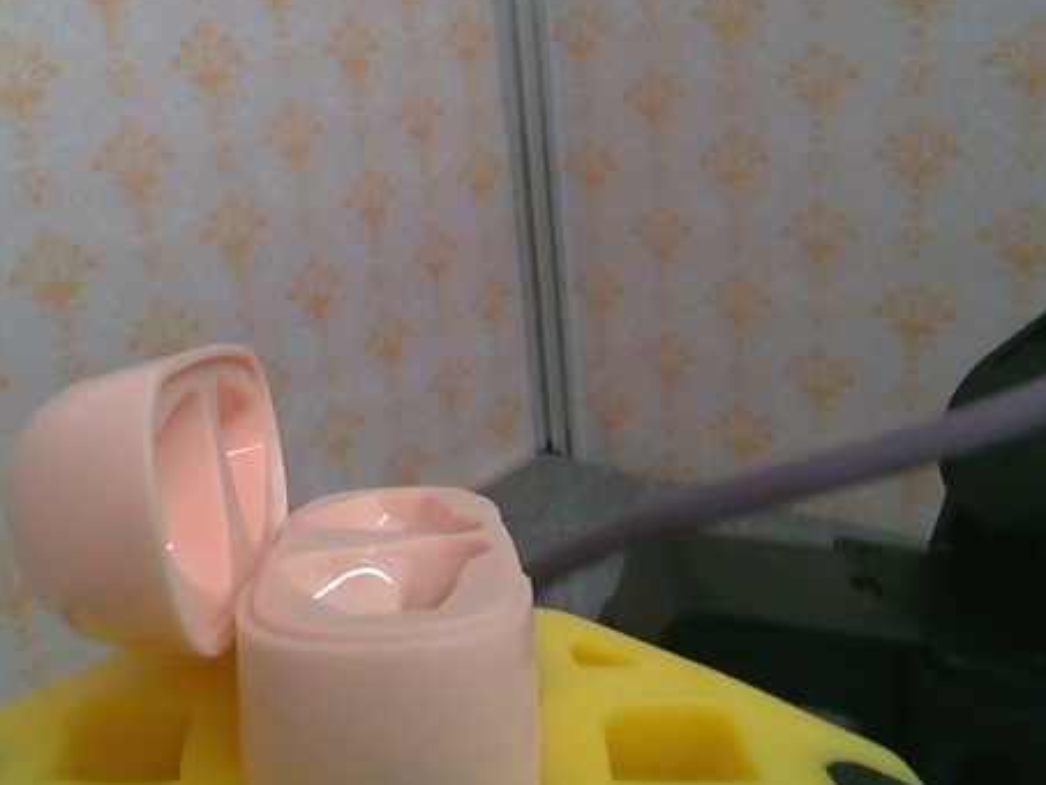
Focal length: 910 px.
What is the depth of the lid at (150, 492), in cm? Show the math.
Physical size ≈ 2.1 cm
Endpoints: (150, 363), (150, 645)
Apparent size = 645 - 363 = 282 px
Depth = focal length * physical size / apparent size = 910 * 2.1 / 282 = 6.8 cm
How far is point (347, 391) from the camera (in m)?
0.78
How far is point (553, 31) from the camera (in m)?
0.86
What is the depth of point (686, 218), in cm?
81.3
